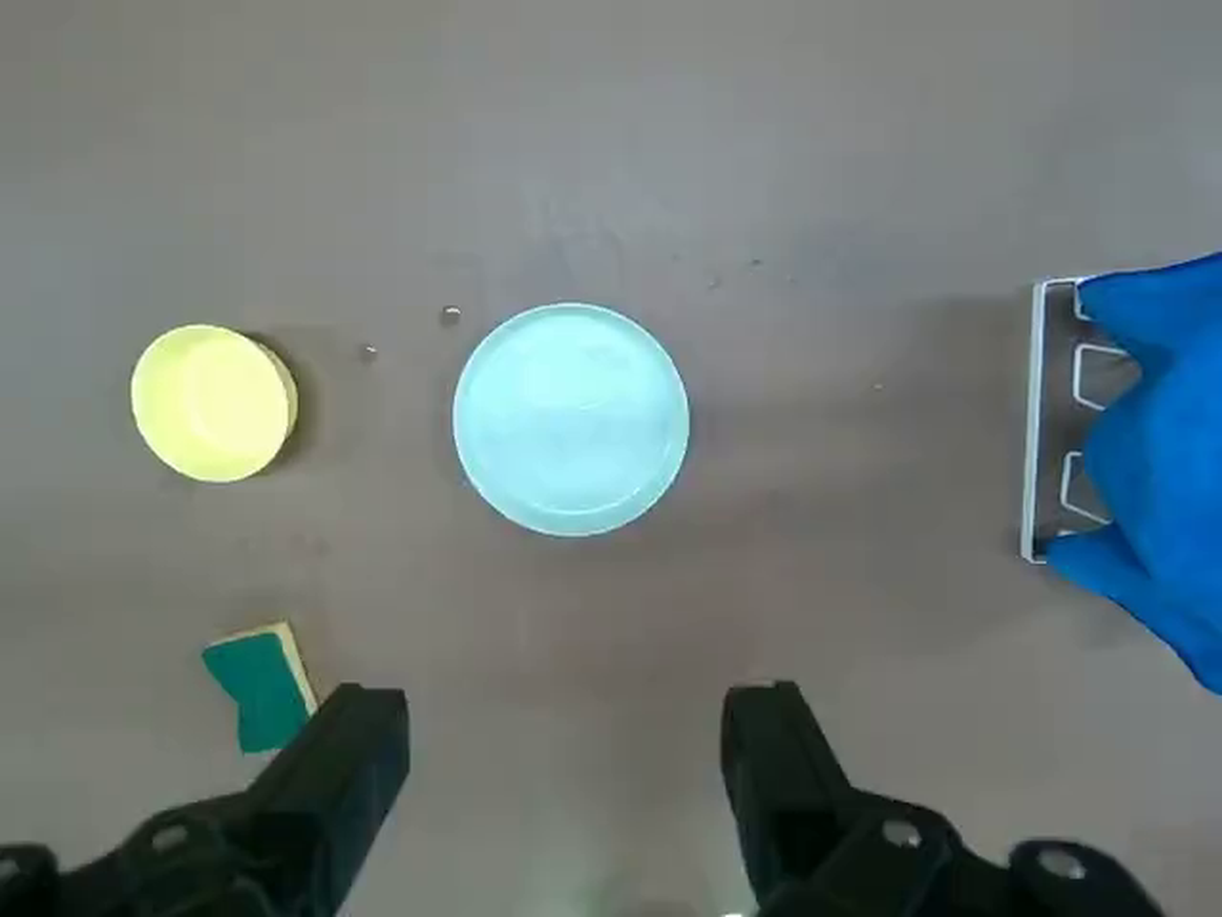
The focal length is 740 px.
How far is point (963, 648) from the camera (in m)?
0.634
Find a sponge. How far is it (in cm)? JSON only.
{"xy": [256, 667], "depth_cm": 61.9}
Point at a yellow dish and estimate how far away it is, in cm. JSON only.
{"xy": [214, 396], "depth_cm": 58.9}
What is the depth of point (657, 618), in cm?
63.1
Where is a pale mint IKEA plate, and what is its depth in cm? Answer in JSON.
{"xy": [569, 400], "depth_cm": 58.7}
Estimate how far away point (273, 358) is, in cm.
56.0
